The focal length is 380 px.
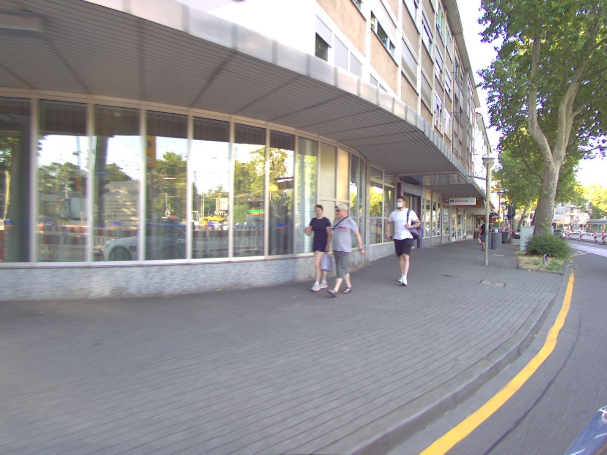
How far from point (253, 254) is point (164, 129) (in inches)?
106

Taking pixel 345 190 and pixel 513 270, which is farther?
pixel 513 270

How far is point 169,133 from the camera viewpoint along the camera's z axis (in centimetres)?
652

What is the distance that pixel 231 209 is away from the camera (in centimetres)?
712

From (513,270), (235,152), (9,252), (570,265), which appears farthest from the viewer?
(570,265)

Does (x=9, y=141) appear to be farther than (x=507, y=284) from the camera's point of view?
No

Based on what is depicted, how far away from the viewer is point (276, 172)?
7686mm

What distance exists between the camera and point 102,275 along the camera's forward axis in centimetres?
586

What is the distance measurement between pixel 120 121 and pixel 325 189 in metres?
4.18

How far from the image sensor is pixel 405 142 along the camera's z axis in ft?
29.6

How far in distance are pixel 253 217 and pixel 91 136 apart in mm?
2974

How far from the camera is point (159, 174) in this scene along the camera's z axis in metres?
6.42

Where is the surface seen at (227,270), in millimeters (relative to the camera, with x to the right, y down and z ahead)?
(-1347, 739, 6722)

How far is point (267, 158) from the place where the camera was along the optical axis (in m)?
7.11

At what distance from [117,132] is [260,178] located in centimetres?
257

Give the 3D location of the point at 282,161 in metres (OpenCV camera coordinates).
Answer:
(-0.43, -1.32, 7.78)

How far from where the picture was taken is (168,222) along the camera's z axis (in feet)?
21.6

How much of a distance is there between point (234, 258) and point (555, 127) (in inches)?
765

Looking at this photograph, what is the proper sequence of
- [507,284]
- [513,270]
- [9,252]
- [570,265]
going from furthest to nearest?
[570,265] > [513,270] > [507,284] > [9,252]

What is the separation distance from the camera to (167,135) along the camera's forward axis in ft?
21.3

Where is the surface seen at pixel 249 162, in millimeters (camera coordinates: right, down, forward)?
(-1038, -1210, 7302)

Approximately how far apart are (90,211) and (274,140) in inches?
141

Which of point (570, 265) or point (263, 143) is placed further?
point (570, 265)
